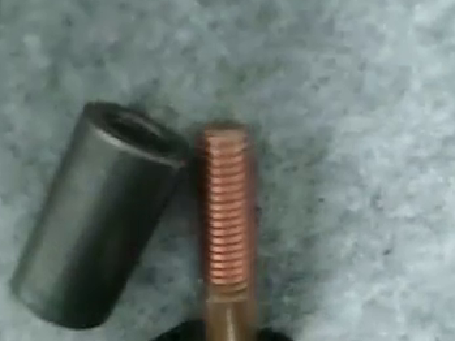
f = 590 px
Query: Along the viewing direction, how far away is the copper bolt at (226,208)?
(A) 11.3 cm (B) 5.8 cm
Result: (A) 11.3 cm
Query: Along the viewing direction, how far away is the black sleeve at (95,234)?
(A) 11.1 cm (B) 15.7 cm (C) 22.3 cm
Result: (A) 11.1 cm
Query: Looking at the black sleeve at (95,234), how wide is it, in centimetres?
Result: 2.0 cm.
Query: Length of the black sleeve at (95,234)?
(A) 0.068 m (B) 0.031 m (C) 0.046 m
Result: (C) 0.046 m
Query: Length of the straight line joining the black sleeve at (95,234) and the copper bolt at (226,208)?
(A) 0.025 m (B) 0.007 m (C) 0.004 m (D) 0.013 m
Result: (A) 0.025 m
